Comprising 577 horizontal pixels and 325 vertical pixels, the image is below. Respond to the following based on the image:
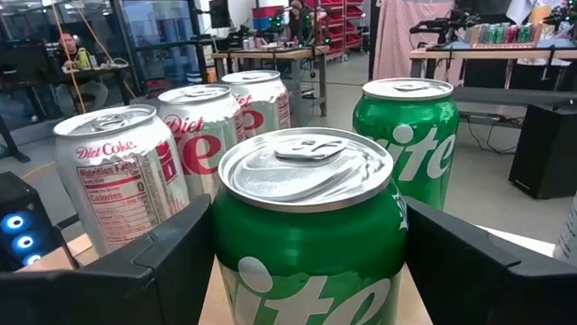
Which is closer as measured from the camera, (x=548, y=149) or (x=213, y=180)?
(x=213, y=180)

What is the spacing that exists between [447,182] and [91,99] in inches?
159.03

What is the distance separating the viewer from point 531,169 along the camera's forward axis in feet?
5.97

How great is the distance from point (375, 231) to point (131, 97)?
447.0cm

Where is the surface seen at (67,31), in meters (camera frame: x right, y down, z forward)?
(-2.577, -1.522, 3.386)

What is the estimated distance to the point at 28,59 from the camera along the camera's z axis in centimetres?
272.8

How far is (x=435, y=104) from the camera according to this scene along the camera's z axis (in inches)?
6.70

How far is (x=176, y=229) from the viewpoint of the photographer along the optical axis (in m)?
0.07

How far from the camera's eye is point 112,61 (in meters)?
3.39

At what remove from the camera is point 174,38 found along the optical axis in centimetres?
444.8

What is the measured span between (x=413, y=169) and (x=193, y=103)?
0.15 meters

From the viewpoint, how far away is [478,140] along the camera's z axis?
2463mm

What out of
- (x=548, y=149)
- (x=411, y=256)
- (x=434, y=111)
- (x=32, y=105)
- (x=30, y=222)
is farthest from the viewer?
(x=32, y=105)

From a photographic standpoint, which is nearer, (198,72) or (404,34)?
(404,34)

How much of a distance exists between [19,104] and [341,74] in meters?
4.43

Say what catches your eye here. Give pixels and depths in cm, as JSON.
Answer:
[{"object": "green can", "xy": [307, 238], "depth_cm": 7.3}]

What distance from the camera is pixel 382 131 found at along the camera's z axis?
176 mm

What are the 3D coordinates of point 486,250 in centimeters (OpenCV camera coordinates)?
(4.4, 2.0, 6.6)
